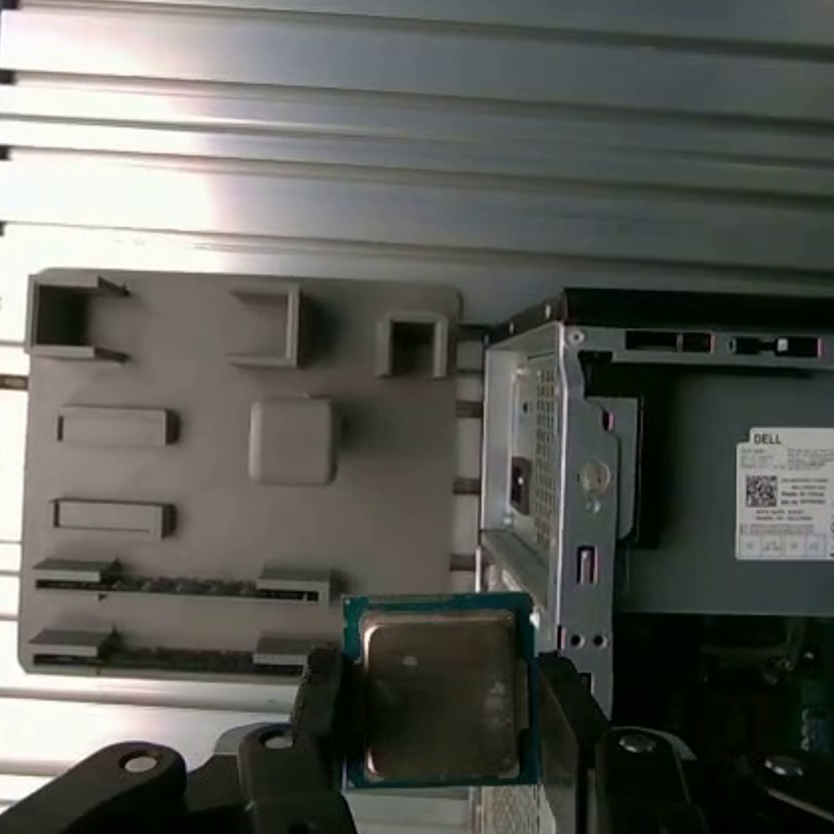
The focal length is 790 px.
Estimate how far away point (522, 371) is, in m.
0.371
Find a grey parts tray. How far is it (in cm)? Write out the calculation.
Location: (237, 550)
Endpoints: (26, 470), (454, 483)
Span in the image = sqrt((454 - 26)^2 + (483 - 470)^2) = 428 px
True span ≈ 21.8 cm
Depth = focal length * true span / span in the image = 790 * 21.8 / 428 = 40.2 cm
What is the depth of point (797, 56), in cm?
41.5
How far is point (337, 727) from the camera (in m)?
0.128
